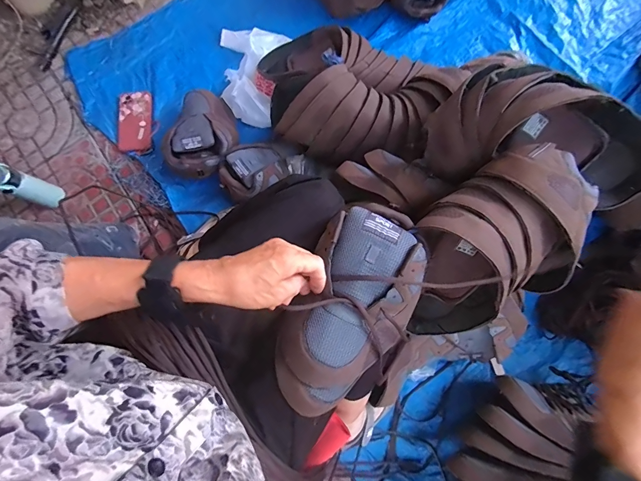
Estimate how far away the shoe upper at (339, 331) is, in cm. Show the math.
Opposite edges: (391, 223), (299, 415)
True span across the line of sight ≈ 23.3 cm
Span in the image = √((391 - 299)² + (415 - 223)²) = 213 px
Focal length ≈ 330 px
Distance = focal length · true span / span in the image = 330 · 23.3 / 213 = 36.1 cm
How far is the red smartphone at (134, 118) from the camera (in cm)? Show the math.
Opposite edges: (138, 91), (137, 153)
True span across the line of sight ≈ 15.3 cm
Span in the image = √((138 - 137)² + (153 - 91)²) = 62 px
Distance = focal length · true span / span in the image = 330 · 15.3 / 62 = 81.4 cm
